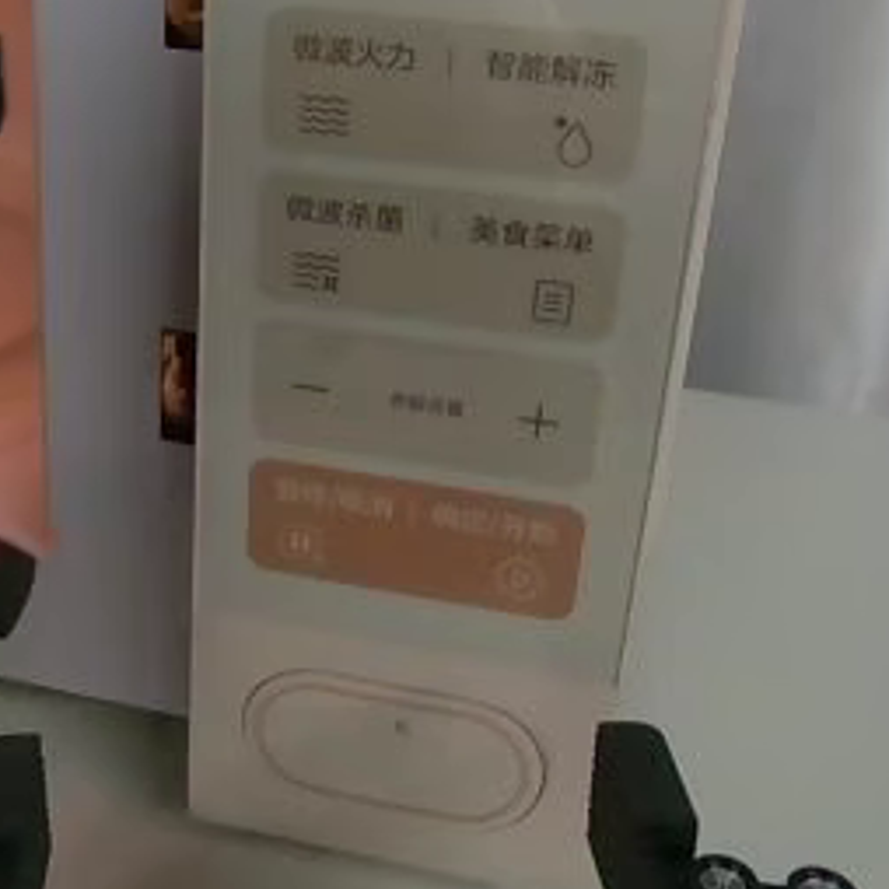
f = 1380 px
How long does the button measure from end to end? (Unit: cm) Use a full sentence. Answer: In real life, the button is about 5.7 centimeters long.
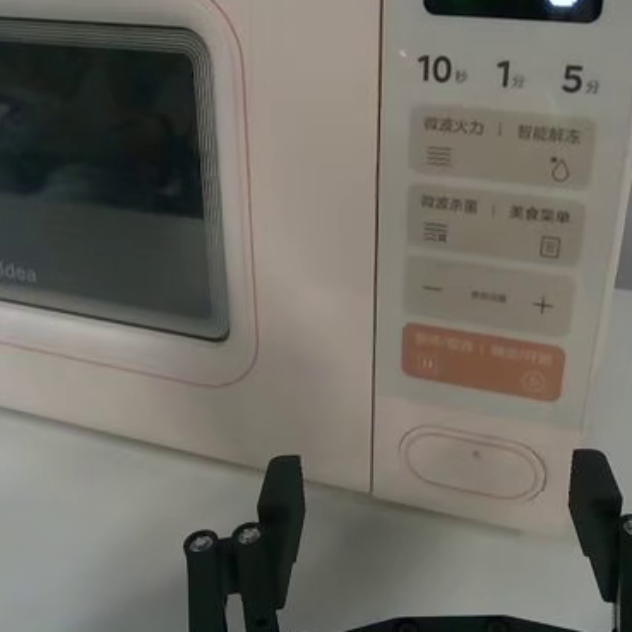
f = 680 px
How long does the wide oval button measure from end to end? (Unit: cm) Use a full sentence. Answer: In real life, the wide oval button is about 5.7 centimeters long.
